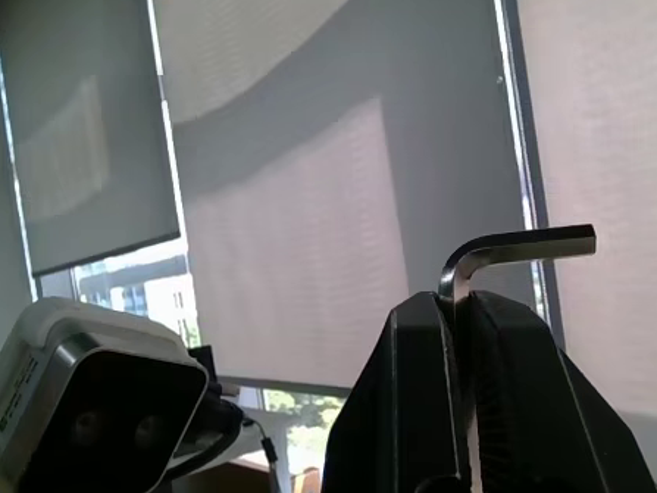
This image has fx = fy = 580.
what is distance of point (571, 443) to the camera
[inches]
2.3 in
Out of point (576, 246) and point (22, 365), which is closer in?
Point (576, 246)
From this vantage point, how far off is point (387, 381), in inches?
2.7 in
